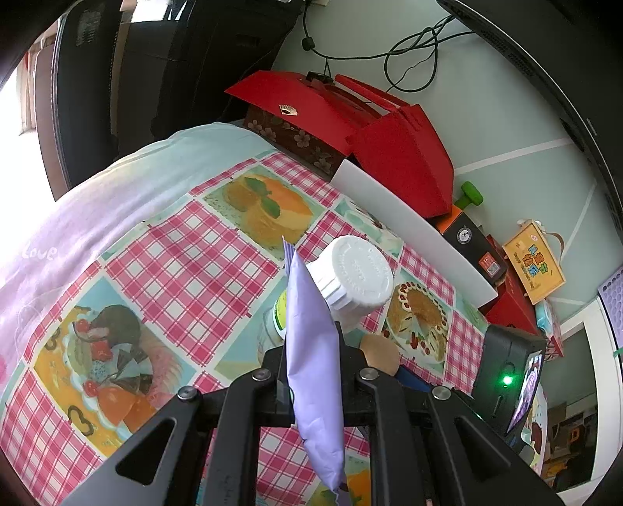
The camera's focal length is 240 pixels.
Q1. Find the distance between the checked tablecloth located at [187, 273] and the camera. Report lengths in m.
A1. Depth: 0.191 m.

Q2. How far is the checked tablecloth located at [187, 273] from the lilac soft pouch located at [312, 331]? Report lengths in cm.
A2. That's roughly 15.0 cm.

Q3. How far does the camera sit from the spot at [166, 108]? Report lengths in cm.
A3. I'd estimate 37.4 cm.

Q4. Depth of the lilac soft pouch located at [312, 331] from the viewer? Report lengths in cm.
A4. Close to 9.0 cm.

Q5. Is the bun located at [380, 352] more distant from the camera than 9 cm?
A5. Yes.

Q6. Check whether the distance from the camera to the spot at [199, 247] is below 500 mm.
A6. Yes.

